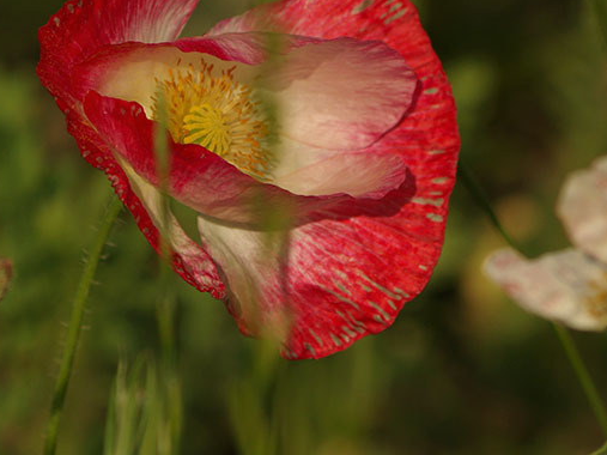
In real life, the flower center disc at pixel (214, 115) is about 20 millimeters long.
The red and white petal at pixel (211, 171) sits 255 millimeters from the camera.
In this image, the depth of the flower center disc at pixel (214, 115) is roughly 285 millimeters.
